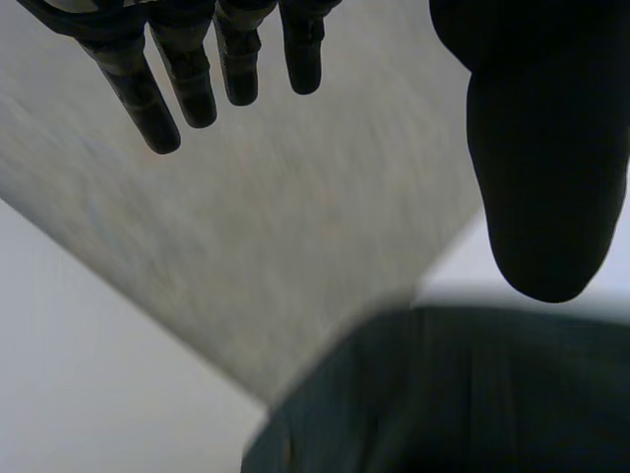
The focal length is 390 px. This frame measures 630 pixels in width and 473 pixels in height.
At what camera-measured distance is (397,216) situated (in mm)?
566

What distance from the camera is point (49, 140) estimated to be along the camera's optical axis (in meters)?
0.501

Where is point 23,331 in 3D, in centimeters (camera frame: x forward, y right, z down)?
(42.1, -32.2, 10.1)

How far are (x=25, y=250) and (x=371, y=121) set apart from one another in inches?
19.06

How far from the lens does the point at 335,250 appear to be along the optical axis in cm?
56.0

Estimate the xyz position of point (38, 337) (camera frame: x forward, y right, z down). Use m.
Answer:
(0.424, -0.307, 0.108)

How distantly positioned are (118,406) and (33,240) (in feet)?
0.815

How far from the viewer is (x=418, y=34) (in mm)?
543

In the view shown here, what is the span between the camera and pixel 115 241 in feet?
1.718

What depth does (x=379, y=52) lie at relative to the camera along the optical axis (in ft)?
1.769

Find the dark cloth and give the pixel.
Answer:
(463, 395)

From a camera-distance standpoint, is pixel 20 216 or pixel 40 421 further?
pixel 20 216

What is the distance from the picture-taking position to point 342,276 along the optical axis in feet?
1.855

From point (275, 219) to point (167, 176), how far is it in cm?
15.6

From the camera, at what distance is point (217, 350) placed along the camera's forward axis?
55.5cm

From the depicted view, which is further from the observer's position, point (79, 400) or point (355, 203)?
point (355, 203)

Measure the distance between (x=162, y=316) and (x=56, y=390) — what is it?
0.157 meters
